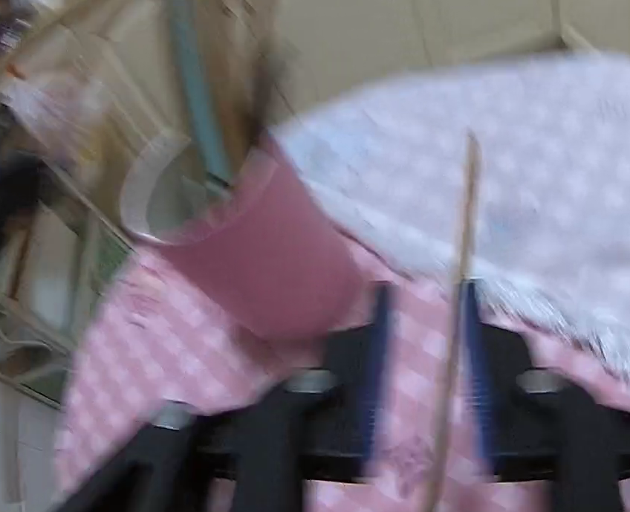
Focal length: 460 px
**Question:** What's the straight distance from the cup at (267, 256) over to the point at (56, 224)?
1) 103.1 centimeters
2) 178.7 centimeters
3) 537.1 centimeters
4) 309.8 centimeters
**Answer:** 1

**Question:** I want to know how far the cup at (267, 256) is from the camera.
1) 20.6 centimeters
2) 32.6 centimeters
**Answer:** 1

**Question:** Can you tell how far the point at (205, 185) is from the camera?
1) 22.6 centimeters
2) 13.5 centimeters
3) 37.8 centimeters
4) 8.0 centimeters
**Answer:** 1

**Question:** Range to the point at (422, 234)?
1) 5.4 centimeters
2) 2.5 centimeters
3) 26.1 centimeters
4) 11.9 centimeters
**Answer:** 3

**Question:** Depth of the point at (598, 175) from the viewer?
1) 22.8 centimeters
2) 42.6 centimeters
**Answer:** 1

